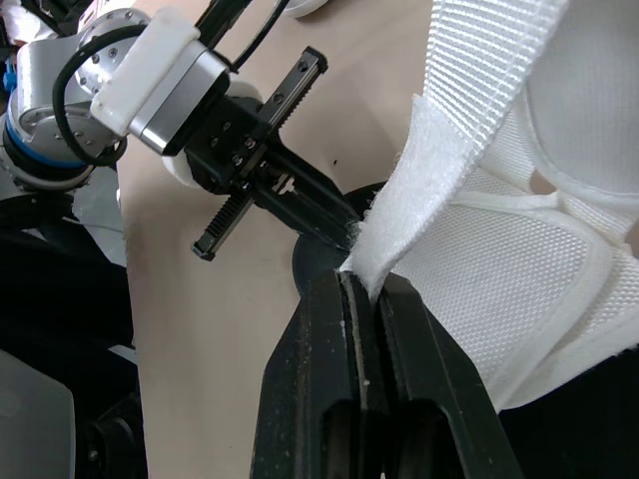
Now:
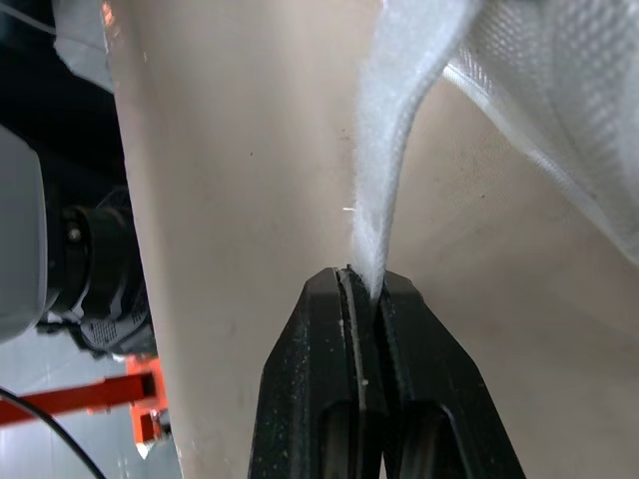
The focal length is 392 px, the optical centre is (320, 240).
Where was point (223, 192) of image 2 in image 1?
[204, 451]
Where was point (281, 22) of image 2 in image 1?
[244, 337]
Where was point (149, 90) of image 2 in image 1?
[159, 357]
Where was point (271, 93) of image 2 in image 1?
[236, 386]
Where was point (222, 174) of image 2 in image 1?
[204, 437]
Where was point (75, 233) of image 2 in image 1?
[93, 454]
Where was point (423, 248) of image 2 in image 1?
out of view
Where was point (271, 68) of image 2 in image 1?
[237, 368]
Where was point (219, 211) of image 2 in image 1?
[200, 465]
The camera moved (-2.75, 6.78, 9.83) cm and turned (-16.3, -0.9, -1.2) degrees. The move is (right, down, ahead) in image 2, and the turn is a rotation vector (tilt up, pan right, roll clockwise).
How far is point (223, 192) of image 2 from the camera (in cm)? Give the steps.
In image 1: (204, 451)
Lens distortion: small
Corrected for the turn = (204, 451) rotated by (16.3, 0.9, 1.2) degrees = (219, 321)
Disparity in y = 321 − 192 = 129 px
Pixels from centre = 321 − 240 = 81 px
Depth = (focal length × move down − pixels from centre × move ahead) ÷ disparity = (392 × 6.78 − 81 × 9.83) ÷ 129 = (2657.76 − 796.23) ÷ 129 = 1861.53 ÷ 129 = 14.4 cm
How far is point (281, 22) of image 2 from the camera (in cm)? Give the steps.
In image 1: (244, 337)
Lens distortion: small
Corrected for the turn = (244, 337) rotated by (16.3, 0.9, 1.2) degrees = (252, 222)
Disparity in y = 222 − 22 = 200 px
Pixels from centre = 222 − 240 = -18 px
Depth = (focal length × move down − pixels from centre × move ahead) ÷ disparity = (392 × 6.78 − (-18) × 9.83) ÷ 200 = (2657.76 − (-176.94)) ÷ 200 = 2834.7 ÷ 200 = 14.2 cm
